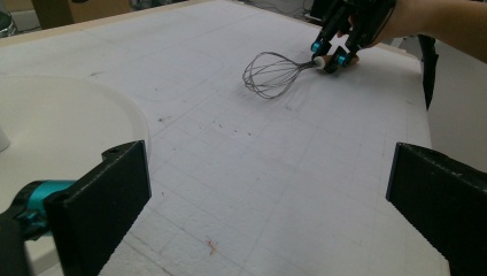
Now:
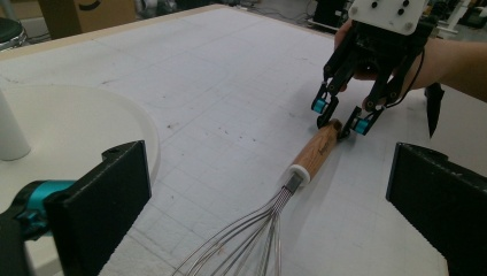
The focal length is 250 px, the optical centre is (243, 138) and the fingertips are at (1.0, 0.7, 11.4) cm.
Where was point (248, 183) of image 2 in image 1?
[243, 178]
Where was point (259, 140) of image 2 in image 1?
[254, 134]
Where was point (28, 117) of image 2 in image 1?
[9, 110]
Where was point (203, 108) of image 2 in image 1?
[197, 101]
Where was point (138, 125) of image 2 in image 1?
[128, 119]
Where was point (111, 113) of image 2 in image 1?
[100, 106]
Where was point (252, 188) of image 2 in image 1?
[246, 183]
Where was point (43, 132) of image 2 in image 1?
[25, 126]
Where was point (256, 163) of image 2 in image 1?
[251, 158]
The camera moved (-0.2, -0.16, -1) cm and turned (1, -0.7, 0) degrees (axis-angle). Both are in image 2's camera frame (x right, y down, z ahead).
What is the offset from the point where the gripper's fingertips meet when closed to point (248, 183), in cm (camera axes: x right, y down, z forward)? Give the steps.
Match in image 1: (243, 178)
Lens distortion: small
Without the rotation = (243, 178) rotated by (-1, 0.7, 0) degrees = (246, 182)
Shift in x = 246 - 248 = -2 px, too small to triangulate
Estimated depth ≈ 21.7 cm
Right of the camera = (x - centre x) × depth / focal length = (248 - 243) × 21.7 / 250 = 0.4 cm
Down from the camera = (y - centre y) × depth / focal length = (183 - 138) × 21.7 / 250 = 3.9 cm
From the fingertips = (right, down, depth) - fingertips = (0.4, 3.9, 21.7) - (1.0, 0.7, 11.4) = (-0.6, 3.2, 10.3) cm
Between the fingers? no
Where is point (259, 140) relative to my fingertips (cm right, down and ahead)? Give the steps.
Match in image 1: (254, 134)
Lens distortion: small
Without the rotation = (254, 134) rotated by (-1, 0.7, 0) degrees = (257, 138)
Shift in x = 257 - 259 = -2 px, too small to triangulate
Estimated depth ≈ 26.3 cm
Right of the camera = (x - centre x) × depth / focal length = (259 - 243) × 26.3 / 250 = 1.7 cm
Down from the camera = (y - centre y) × depth / focal length = (140 - 138) × 26.3 / 250 = 0.2 cm
From the fingertips = (right, down, depth) - fingertips = (1.7, 0.2, 26.3) - (1.0, 0.7, 11.4) = (0.7, -0.5, 14.9) cm
Between the fingers? no
